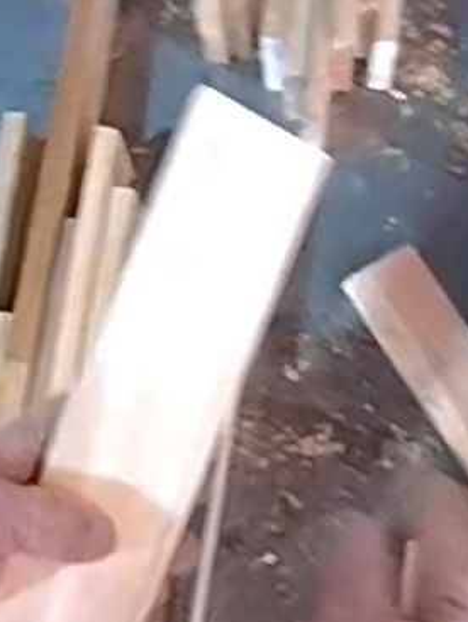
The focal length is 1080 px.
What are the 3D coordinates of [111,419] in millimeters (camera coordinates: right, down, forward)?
(-53, 47, 470)

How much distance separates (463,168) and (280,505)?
0.819 ft

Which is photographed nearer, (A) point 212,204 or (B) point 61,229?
(A) point 212,204

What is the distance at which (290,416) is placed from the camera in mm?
671

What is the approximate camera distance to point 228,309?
19.18 inches

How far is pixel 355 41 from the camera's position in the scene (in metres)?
0.67

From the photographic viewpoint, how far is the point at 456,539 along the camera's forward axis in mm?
502

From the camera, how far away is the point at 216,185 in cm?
48.3

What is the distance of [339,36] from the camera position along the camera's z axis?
2.160 feet

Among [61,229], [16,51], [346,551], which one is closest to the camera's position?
[346,551]

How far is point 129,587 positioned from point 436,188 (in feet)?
1.15

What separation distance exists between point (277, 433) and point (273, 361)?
0.04 m

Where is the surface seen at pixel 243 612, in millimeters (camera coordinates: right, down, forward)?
(6, 184, 646)

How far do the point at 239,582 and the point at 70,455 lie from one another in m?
0.22

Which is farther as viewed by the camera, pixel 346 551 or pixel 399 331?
pixel 399 331

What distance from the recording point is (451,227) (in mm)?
695

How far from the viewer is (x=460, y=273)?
0.69 m

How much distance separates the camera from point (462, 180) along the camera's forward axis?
2.291 ft

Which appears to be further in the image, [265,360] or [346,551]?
[265,360]

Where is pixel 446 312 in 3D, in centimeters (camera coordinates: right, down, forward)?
(13.2, 0.1, 66.0)

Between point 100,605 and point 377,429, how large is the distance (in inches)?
9.93

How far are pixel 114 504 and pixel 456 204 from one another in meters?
0.34

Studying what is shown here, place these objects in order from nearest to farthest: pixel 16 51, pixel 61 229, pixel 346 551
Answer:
1. pixel 346 551
2. pixel 61 229
3. pixel 16 51
